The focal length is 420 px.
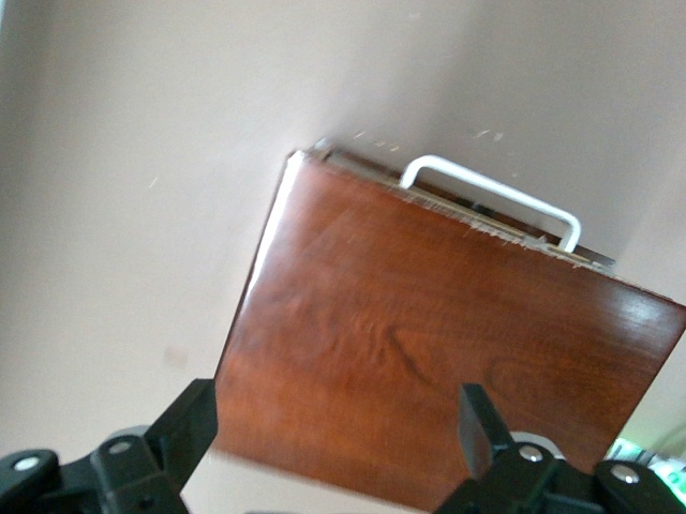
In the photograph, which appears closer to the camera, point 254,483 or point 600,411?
point 600,411

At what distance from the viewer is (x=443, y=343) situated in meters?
0.326

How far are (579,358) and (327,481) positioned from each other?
0.234 metres

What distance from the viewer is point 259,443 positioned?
34.5 centimetres

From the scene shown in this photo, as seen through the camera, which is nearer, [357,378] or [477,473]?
[477,473]

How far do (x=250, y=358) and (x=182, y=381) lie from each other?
0.290 metres

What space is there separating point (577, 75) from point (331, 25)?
284mm

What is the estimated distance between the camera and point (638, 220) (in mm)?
517

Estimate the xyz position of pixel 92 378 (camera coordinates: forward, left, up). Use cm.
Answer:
(55.4, 34.1, -15.7)

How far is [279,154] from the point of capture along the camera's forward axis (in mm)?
486

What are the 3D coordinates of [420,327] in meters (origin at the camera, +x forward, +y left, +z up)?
(0.321, -0.057, -0.051)

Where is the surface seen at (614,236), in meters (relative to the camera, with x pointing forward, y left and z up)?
(0.522, -0.340, 0.032)

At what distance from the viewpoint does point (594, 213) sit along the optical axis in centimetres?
51.4

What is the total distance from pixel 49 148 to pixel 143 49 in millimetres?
160

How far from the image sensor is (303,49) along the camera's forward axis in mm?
457

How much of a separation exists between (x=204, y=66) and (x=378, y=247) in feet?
1.038

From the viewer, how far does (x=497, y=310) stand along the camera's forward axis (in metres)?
0.319

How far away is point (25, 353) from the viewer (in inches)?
21.37

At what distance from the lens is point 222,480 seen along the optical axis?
603mm

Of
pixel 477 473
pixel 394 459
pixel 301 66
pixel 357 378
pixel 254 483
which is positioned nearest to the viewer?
pixel 477 473

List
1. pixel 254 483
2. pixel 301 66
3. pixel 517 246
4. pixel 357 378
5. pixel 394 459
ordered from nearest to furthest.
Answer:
pixel 517 246 < pixel 357 378 < pixel 394 459 < pixel 301 66 < pixel 254 483

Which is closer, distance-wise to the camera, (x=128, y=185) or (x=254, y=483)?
(x=128, y=185)

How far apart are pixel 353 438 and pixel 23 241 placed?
0.466 m
